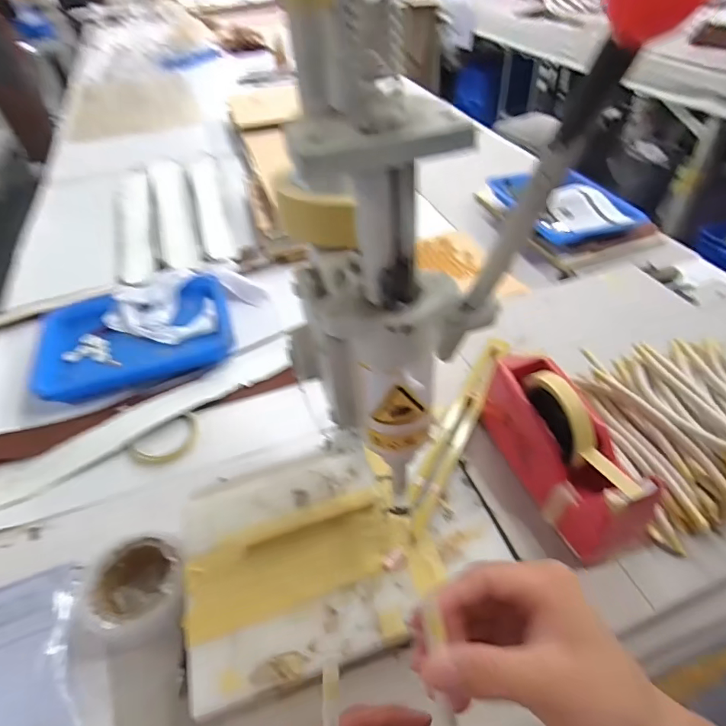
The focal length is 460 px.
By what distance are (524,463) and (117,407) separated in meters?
0.555

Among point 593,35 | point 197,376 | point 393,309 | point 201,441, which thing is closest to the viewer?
point 393,309

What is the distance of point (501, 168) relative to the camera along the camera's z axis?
122.3cm

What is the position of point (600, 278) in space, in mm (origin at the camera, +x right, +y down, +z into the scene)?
(390, -137, 749)

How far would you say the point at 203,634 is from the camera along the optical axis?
16.05 inches

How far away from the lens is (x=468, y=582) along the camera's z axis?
0.243 metres

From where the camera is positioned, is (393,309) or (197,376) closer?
(393,309)

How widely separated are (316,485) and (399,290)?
11.70 inches

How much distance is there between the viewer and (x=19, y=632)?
462 millimetres

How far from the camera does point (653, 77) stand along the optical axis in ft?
5.653

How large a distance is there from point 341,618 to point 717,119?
1962 millimetres

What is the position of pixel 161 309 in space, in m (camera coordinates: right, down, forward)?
(-0.336, -0.087, 0.800)

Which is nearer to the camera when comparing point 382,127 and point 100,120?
point 382,127

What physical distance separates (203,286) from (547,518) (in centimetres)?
64.0

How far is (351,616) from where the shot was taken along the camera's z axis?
1.317ft

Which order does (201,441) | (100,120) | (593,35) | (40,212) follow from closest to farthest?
1. (201,441)
2. (40,212)
3. (100,120)
4. (593,35)

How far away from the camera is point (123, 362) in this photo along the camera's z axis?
0.722 metres

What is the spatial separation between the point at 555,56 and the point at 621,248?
202.8 centimetres

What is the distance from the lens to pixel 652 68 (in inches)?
67.26

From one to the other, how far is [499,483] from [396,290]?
29.7 centimetres

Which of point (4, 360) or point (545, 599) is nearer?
point (545, 599)

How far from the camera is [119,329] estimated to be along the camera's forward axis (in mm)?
769

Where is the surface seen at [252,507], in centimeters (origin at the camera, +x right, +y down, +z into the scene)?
(-11.5, 15.2, 48.6)
